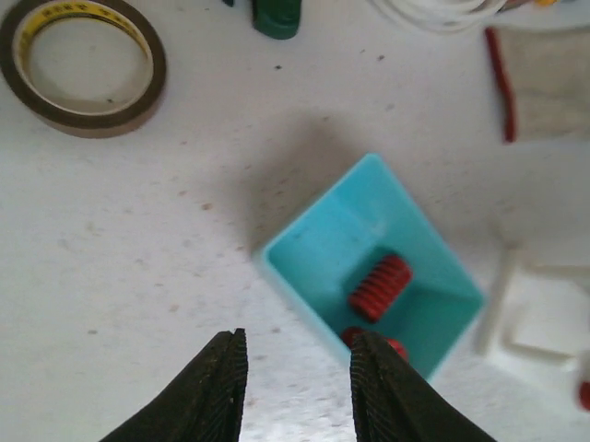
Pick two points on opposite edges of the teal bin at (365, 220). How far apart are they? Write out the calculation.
True size: about 14.9 cm
Edges: (312, 205), (445, 355)
Size in pixels = sqrt((445 - 312)^2 + (355 - 205)^2) = 200 px
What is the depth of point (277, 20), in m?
0.28
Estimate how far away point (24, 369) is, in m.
0.22
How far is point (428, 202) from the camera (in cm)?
34.6
